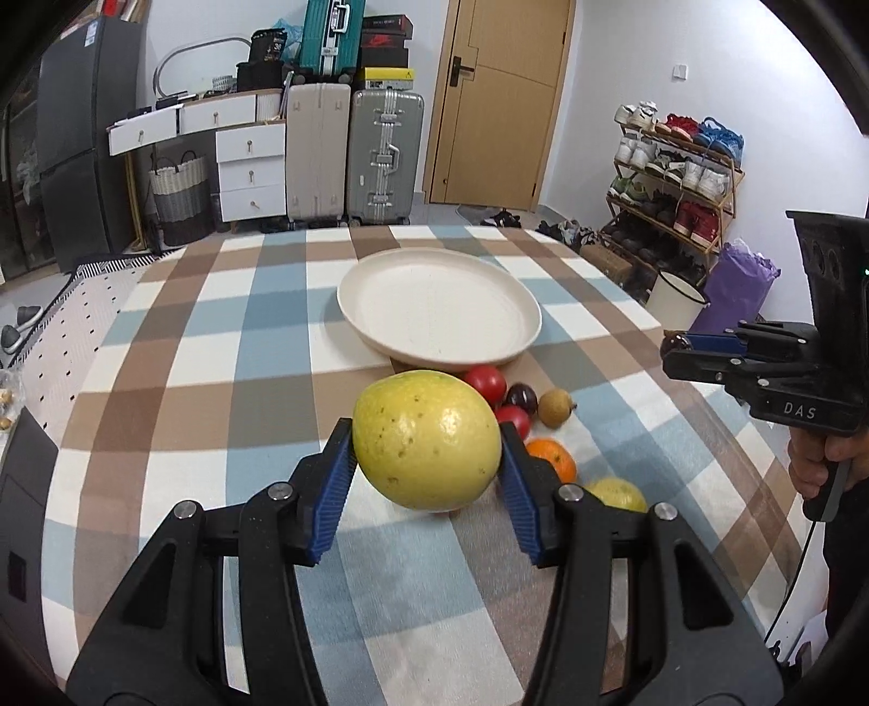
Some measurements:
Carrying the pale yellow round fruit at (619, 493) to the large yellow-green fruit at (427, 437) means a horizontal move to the left in the frame.
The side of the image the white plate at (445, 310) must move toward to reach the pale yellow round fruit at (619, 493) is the right.
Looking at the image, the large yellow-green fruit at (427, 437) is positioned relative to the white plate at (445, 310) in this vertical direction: down.
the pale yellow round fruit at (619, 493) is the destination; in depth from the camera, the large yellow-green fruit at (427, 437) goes farther
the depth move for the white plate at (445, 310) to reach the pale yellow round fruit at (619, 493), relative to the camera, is closer
